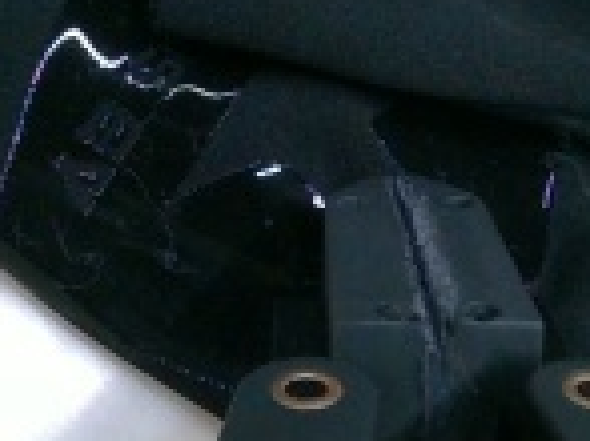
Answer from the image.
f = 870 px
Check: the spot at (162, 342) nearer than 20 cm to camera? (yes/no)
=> Yes
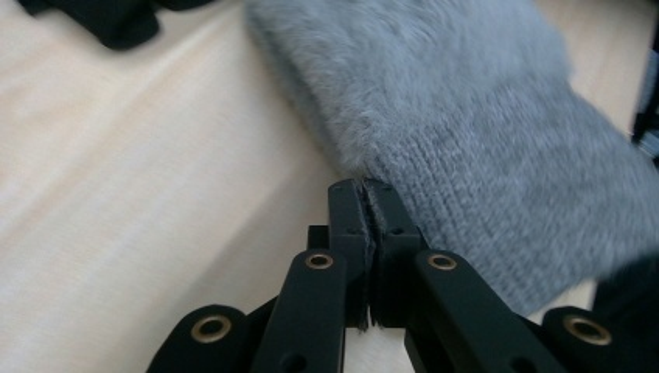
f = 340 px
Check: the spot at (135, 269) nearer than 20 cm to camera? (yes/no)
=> Yes
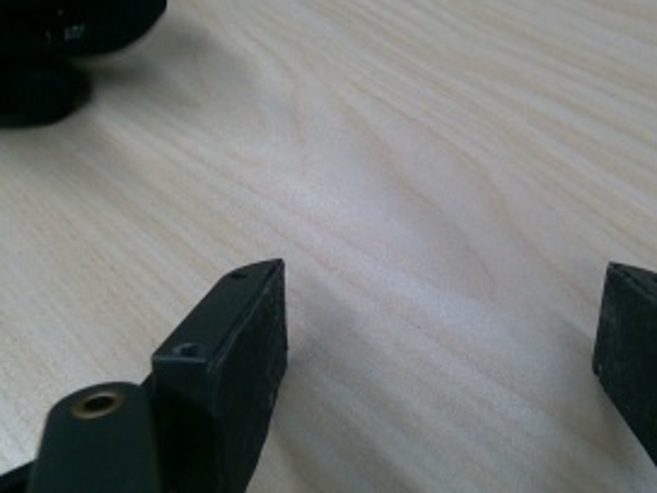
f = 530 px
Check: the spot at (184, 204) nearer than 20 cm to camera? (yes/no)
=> Yes
